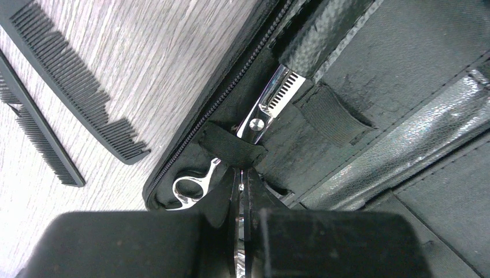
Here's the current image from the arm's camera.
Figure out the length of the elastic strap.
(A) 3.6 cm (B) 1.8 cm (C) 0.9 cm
A
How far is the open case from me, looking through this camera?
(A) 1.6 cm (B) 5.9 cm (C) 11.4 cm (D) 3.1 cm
C
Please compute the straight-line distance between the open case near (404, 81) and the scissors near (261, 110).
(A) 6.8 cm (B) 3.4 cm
A
